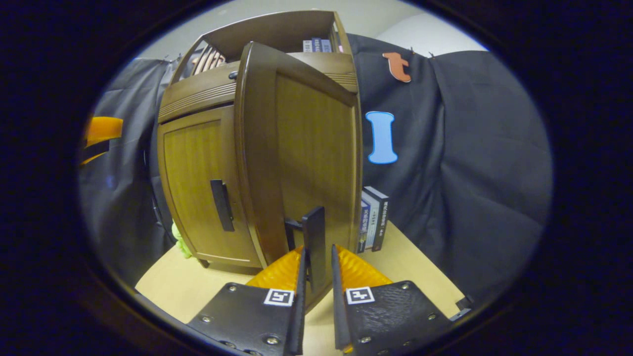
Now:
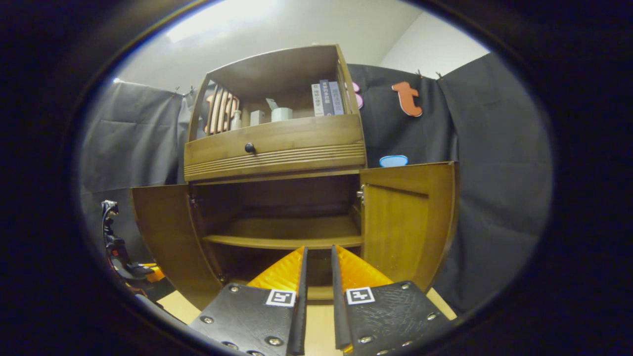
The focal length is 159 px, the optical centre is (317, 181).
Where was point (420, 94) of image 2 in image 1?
[410, 65]
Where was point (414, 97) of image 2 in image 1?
[404, 66]
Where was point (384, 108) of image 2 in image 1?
[372, 70]
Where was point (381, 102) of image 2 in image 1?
[370, 65]
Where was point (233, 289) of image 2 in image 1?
on the gripper
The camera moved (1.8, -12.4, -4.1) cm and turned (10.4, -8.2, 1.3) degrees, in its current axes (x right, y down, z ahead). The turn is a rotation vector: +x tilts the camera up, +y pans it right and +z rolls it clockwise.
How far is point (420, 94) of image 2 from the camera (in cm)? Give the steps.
Same point in image 1: (410, 65)
Lens distortion: too large to triangulate
Depth ≈ 75.0 cm
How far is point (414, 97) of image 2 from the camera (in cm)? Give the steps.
Same point in image 1: (404, 66)
Lens distortion: too large to triangulate
Depth ≈ 75.0 cm
